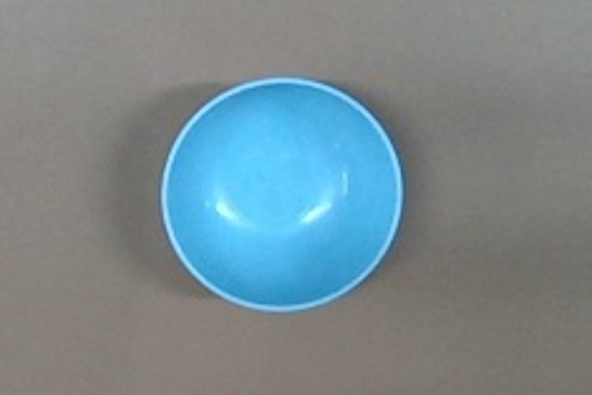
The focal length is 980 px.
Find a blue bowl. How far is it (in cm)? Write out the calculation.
Pixel: (280, 189)
Edges: (162, 194), (401, 194)
Size in pixels = 401 - 162 = 239 px
Actual size ≈ 13.8 cm
Depth = focal length * actual size / size in pixels = 980 * 13.8 / 239 = 56.6 cm
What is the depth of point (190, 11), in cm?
58.8
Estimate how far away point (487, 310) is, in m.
0.620
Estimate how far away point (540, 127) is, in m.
0.596
